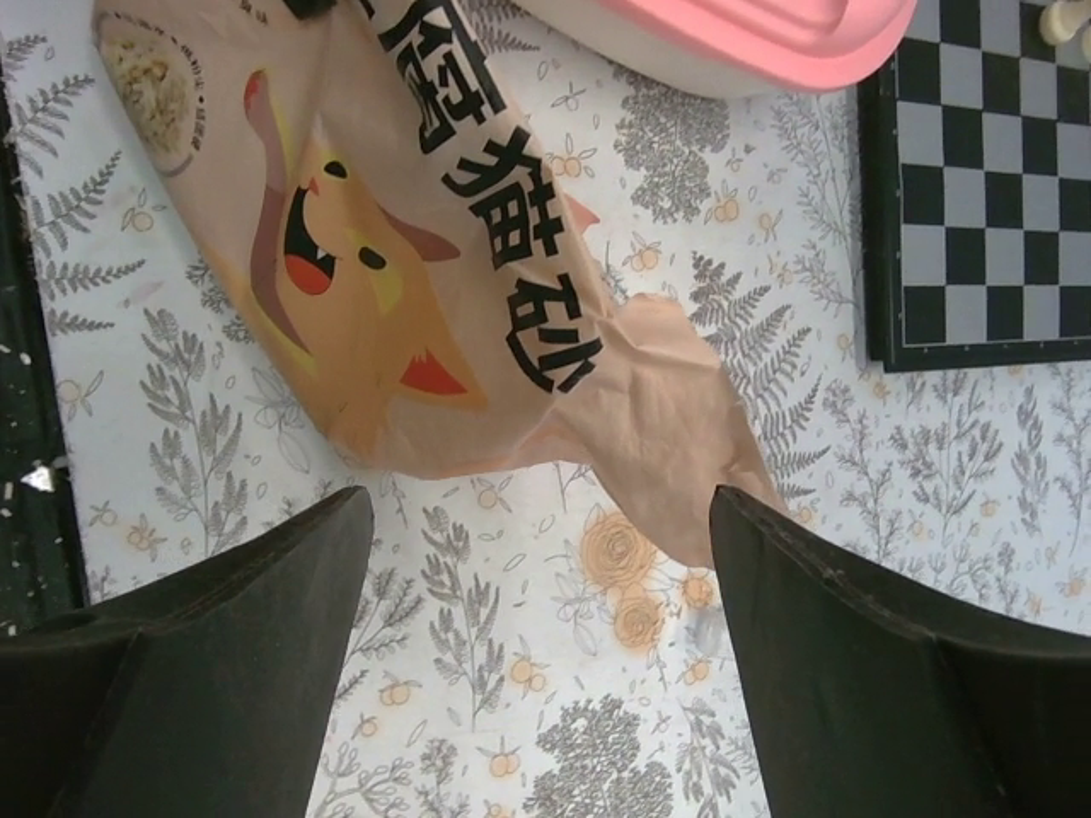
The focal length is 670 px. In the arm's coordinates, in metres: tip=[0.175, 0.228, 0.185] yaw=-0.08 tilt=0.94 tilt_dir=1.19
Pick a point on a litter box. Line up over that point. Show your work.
Litter box: pixel (721, 50)
Where the gripper would land: (402, 461)
Gap right in the image ≈ 0.110 m
Gap up in the image ≈ 0.167 m
Image right, in the arm's axes = (cos(yaw), sin(yaw)) = (cos(-0.08), sin(-0.08)) = (0.997, -0.080)
Image up, in the arm's axes = (-sin(yaw), cos(yaw)) = (0.080, 0.997)
Move = gap right × image right + gap up × image up = 0.110 × (0.997, -0.080) + 0.167 × (0.080, 0.997) = (0.123, 0.158) m
Goal = tip + move = (0.175, 0.228) + (0.123, 0.158) = (0.298, 0.386) m
Distance to move = √(0.123² + 0.158²) = 0.200 m
Already lined up (within 0.02 m)? 0.200 ≥ 0.02, so no
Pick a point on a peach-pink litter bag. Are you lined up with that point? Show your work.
Peach-pink litter bag: pixel (365, 195)
Where the gripper would land: (402, 461)
Gap right in the image ≈ -0.032 m
Gap up in the image ≈ 0.079 m
Image right, in the arm's axes = (cos(yaw), sin(yaw)) = (cos(-0.08), sin(-0.08)) = (0.997, -0.080)
Image up, in the arm's axes = (-sin(yaw), cos(yaw)) = (0.080, 0.997)
Move = gap right × image right + gap up × image up = -0.032 × (0.997, -0.080) + 0.079 × (0.080, 0.997) = (-0.026, 0.081) m
Goal = tip + move = (0.175, 0.228) + (-0.026, 0.081) = (0.149, 0.309) m
Distance to move = √((-0.026)² + 0.081²) = 0.085 m
Lined up (within 0.02 m)? 0.085 ≥ 0.02, so no
